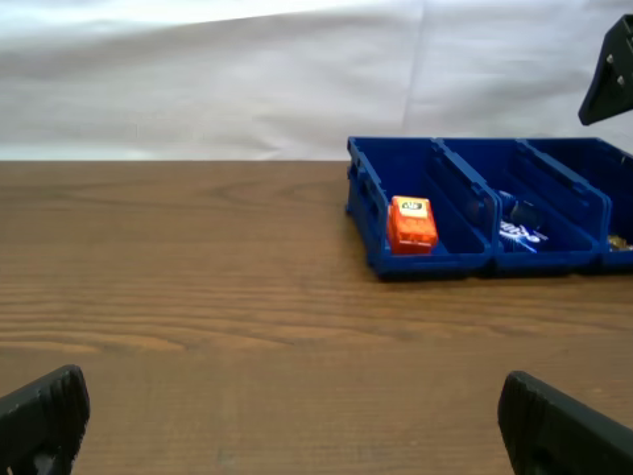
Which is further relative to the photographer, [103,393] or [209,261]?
[209,261]

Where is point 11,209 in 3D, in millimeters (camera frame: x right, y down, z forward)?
(-343, -32, 453)

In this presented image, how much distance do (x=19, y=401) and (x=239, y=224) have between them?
0.386 m

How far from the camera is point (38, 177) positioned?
0.518 metres

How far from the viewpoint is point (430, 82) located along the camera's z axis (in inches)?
22.38

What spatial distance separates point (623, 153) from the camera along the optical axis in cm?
47.0

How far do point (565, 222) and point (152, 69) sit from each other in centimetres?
48.9

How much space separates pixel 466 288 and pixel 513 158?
188 millimetres

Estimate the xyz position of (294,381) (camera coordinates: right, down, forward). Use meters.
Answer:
(-0.015, 0.099, 0.293)

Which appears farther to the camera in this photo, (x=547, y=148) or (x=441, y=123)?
(x=441, y=123)

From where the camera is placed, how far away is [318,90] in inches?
21.85

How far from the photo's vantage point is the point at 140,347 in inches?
12.05

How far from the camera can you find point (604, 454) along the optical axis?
0.215 feet

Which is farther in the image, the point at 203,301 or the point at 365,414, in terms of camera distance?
the point at 203,301

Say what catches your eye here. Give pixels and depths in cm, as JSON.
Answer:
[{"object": "white backdrop", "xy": [136, 79], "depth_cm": 52.0}, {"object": "tray", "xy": [472, 251], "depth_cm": 39.3}]

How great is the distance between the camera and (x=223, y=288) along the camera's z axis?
14.58 inches

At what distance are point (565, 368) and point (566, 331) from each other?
4.3cm

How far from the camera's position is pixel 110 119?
1.777ft
